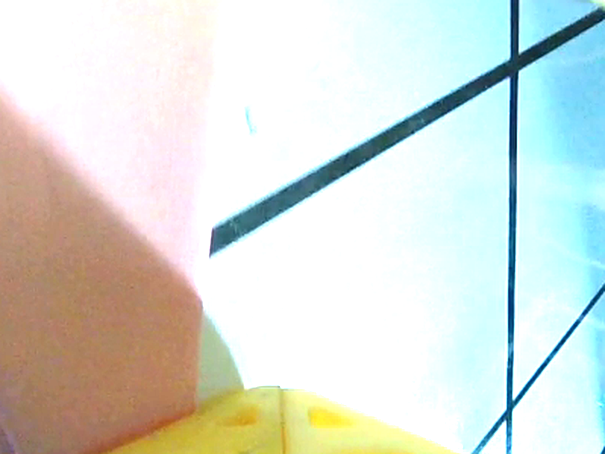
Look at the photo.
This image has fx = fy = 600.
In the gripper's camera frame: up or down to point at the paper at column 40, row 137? Camera frame says up.
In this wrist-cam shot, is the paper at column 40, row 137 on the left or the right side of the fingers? Left!
